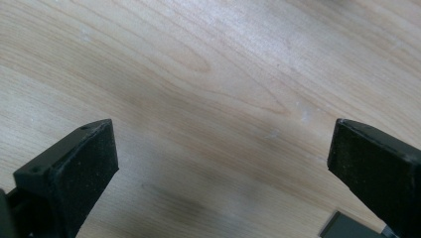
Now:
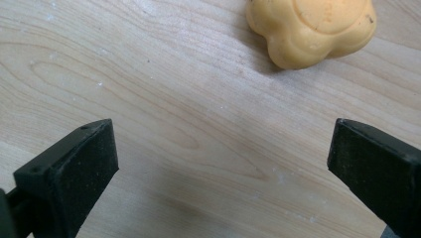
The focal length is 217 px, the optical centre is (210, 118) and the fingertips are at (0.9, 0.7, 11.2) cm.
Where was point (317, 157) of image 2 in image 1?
[348, 91]
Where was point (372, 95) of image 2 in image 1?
out of view
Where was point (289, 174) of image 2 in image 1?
[314, 110]
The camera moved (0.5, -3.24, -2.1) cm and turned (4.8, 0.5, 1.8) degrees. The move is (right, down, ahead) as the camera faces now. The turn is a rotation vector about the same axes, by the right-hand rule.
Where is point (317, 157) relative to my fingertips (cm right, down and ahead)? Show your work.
In image 1: (348, 91)
Lens distortion: small
With the camera's turn undone = (348, 91) rotated by (-4.8, -0.5, -1.8) degrees = (344, 105)
Parallax in y = 105 - 157 = -52 px
Pixels from centre = 105 - 118 = -13 px
Depth = (focal length * move down - pixels from centre * move ahead) / parallax = (217 * (-3.24) - (-13) * (-2.1)) / (-52) = (-703.08 - 27.3) / (-52) = -730.38 / (-52) = 14.0 cm
Right of the camera = (x - centre x) * depth / focal length = (317 - 210) * 14.0 / 217 = 6.9 cm
Down from the camera = (y - centre y) * depth / focal length = (157 - 118) * 14.0 / 217 = 2.5 cm
Offset = (right, down, depth) - fingertips = (6.9, 2.5, 14.0) - (0.9, 0.7, 11.2) = (6.0, 1.8, 2.8) cm
Is that point where the fingertips would close? no
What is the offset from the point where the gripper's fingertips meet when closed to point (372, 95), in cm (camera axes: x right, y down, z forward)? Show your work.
In image 1: out of view, so can't triangulate
Estimated depth ≈ 14.1 cm
Right of the camera ≈ 10.7 cm
Down from the camera ≈ -1.5 cm
Offset = (right, down, depth) - fingertips = (10.7, -1.5, 14.1) - (0.9, 0.7, 11.2) = (9.8, -2.2, 2.9) cm
Is that point where the fingertips would close? no
